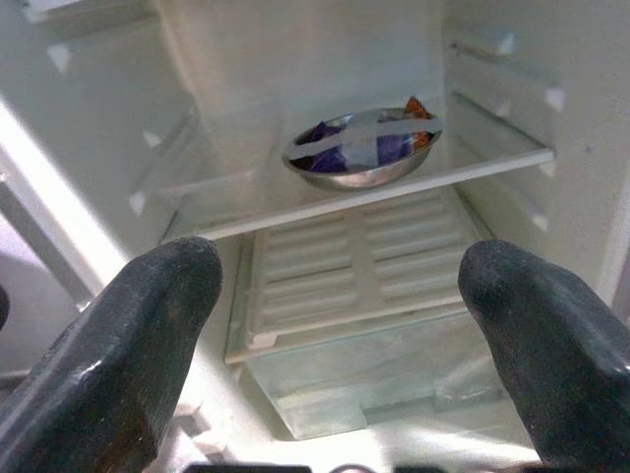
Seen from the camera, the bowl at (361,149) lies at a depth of 39.4cm.
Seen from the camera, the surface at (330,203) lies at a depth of 38.6cm.
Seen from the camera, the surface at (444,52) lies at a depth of 54.5cm.
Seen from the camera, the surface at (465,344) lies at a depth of 52.0cm.
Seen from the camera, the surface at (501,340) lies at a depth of 8.6cm.
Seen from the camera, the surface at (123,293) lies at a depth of 6.7cm.
